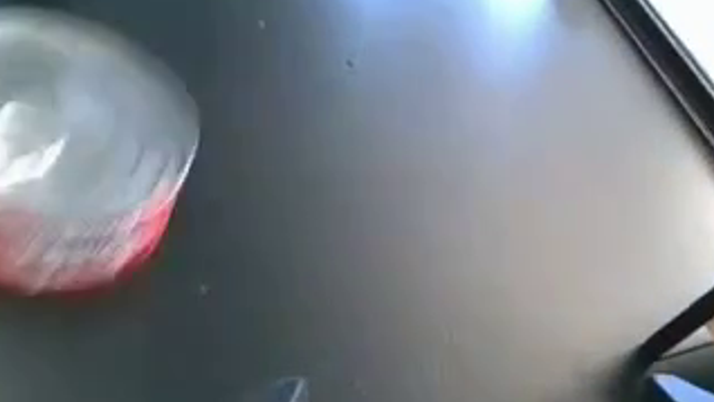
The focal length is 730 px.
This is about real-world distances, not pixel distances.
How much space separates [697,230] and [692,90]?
0.481 ft

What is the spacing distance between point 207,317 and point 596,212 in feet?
0.760

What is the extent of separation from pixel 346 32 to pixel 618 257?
187mm

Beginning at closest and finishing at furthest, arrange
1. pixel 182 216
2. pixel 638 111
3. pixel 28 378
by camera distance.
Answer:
pixel 28 378
pixel 182 216
pixel 638 111

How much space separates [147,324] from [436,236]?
13.6cm

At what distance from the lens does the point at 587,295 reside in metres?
0.344

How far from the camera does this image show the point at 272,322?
0.262 meters

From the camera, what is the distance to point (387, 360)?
27.1 cm

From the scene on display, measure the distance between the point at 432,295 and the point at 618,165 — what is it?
0.629 feet

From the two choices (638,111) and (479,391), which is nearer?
(479,391)

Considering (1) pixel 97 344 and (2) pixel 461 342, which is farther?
(2) pixel 461 342

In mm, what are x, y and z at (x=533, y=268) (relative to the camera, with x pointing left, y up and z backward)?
(-84, -32, -340)

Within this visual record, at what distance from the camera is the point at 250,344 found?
0.252 m

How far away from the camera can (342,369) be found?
0.855 feet

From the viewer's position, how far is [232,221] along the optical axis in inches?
11.20

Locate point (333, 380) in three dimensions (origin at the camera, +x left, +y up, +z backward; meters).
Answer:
(0.008, -0.064, -0.256)

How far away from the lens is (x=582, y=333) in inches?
12.79

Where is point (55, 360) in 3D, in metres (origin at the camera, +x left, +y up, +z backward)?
(0.090, -0.048, -0.222)

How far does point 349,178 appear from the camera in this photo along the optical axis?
328 mm

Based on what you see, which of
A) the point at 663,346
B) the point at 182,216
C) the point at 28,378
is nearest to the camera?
the point at 28,378

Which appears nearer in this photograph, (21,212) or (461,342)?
(21,212)

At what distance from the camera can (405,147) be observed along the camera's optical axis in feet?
1.178
